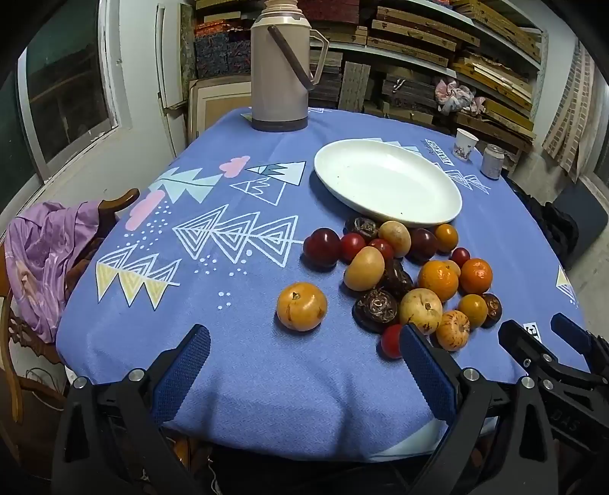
Is the beige jug's pixel column index in the image lower than the paper cup's?
A. yes B. no
A

A graduated filter darkens the photo progressively toward its bottom edge. Which of the orange-yellow fruit near (301,303) or the beige jug gets darkened more?
A. the orange-yellow fruit B. the beige jug
A

If the paper cup were dragged vertically to the bottom of the photo, would the bottom-right quarter contain it?
A. no B. yes
B

